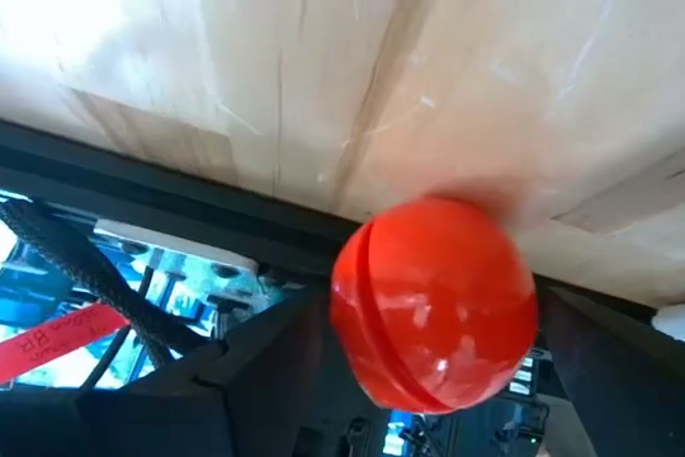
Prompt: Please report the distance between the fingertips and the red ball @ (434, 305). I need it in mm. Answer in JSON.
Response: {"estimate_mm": 21}

